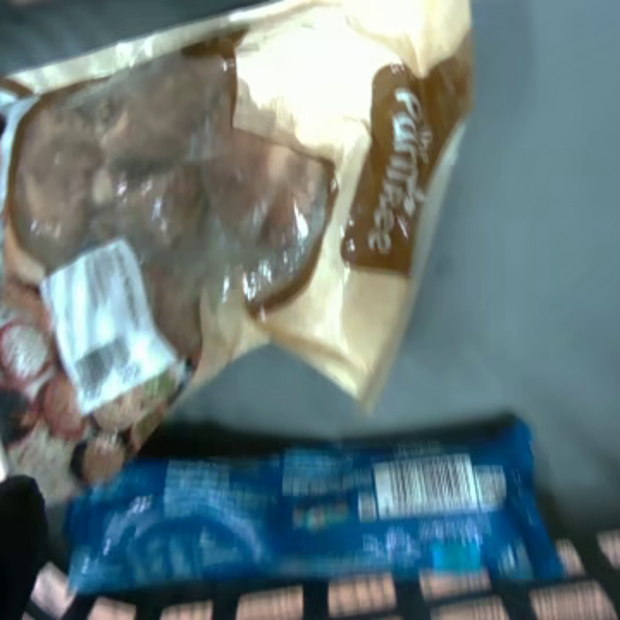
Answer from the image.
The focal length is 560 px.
State the lateral offset of the blue packet with respect to the gripper tips. Measure in inches. Answer in a sentence.
Answer: The left-right offset of the blue packet with respect to the end effector is 0.1 inches left.
In this wrist-cam shot, should you move up or down to point straight at the blue packet? Answer in a sentence.
Answer: In my own camera frame, to point at the blue packet I have to go down.
Along the tool's pointing axis, how far past the tip is the blue packet? Measure in inches. Answer in a sentence.
Answer: Along the tool axis, the blue packet sits beyond the tool tip by 3.2 inches.
